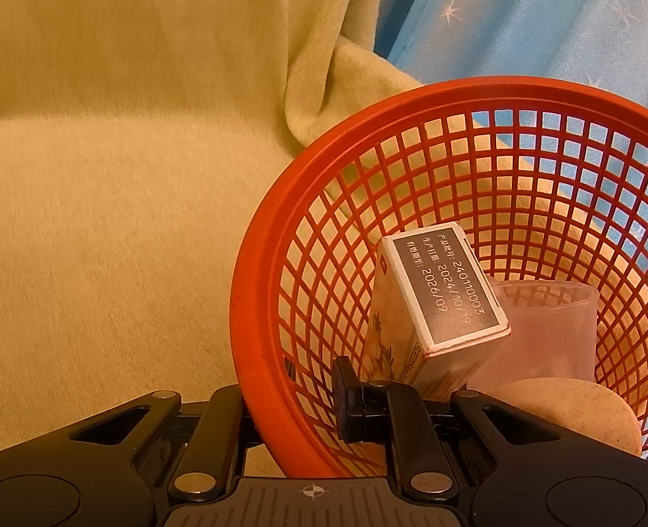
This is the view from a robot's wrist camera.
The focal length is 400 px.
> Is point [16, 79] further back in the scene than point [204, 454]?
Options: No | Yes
Yes
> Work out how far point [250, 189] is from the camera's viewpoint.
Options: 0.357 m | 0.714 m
0.357 m
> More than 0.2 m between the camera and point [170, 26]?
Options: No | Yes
Yes
